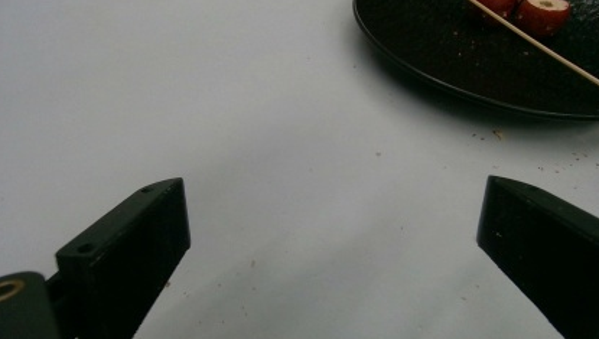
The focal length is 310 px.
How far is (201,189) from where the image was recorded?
14.9 cm

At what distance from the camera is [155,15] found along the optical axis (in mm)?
249

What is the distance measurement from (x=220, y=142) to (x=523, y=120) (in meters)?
0.175

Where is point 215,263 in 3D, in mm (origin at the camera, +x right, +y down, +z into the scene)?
(-34, 38, 127)

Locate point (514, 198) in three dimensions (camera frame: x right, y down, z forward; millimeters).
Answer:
(54, 7, 78)

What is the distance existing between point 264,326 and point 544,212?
0.093 m

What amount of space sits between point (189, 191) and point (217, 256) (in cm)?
3.7

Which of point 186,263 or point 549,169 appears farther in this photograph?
point 549,169

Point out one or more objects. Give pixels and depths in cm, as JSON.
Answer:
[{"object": "fruit", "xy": [541, 13], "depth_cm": 20.7}, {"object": "skewer", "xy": [536, 43], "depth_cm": 20.3}]

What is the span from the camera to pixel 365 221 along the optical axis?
0.140 metres

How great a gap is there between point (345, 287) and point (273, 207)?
47 millimetres

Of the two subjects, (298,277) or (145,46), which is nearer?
(298,277)

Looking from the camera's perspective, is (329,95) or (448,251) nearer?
(448,251)

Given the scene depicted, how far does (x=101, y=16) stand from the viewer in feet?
0.810

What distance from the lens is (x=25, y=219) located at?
0.452ft

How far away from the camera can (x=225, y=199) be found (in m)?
0.146

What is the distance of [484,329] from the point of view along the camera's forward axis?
0.372 feet

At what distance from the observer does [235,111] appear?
0.598 ft
